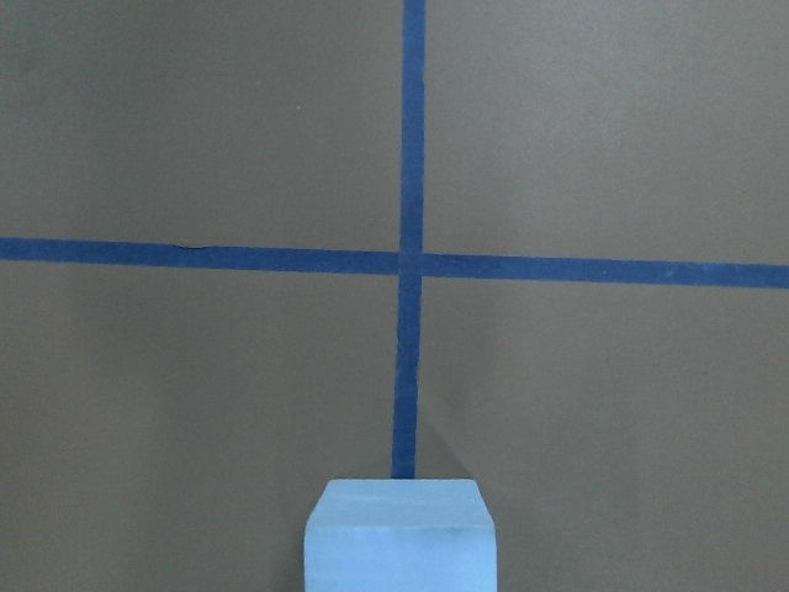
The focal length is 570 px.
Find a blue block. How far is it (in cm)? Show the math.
Position in the image: (392, 535)
Edges: (306, 535), (494, 535)
Apparent span = 494 - 306 = 188 px
True span ≈ 5.8 cm
Distance from the camera = focal length · true span / apparent span = 570 · 5.8 / 188 = 17.6 cm
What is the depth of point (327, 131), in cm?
24.8
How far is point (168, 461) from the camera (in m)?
0.24
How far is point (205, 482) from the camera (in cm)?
23.7
